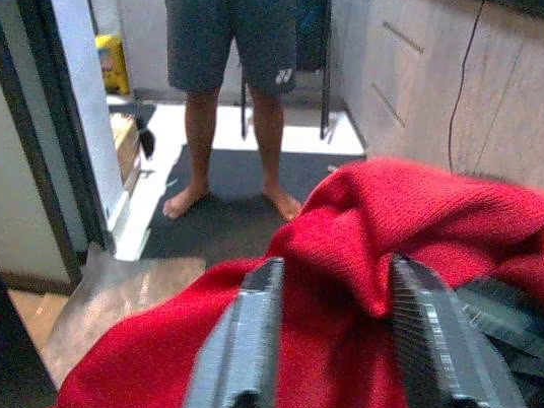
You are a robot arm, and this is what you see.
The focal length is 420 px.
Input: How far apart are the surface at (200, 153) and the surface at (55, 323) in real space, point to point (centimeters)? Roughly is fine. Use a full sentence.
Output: distance from the surface at (200, 153) to the surface at (55, 323) is roughly 65 centimeters
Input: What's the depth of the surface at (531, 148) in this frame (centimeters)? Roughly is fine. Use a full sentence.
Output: The distance from the camera to the surface at (531, 148) is 77 centimeters.
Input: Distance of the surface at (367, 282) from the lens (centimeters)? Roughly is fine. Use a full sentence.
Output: Along the camera's viewing axis, the surface at (367, 282) is 10 centimeters out.
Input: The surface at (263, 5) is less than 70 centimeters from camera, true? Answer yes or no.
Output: No.
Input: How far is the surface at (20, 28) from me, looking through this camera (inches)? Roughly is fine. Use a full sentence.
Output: Along the camera's viewing axis, the surface at (20, 28) is 33 inches out.
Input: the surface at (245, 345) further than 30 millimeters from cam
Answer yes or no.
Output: Yes.
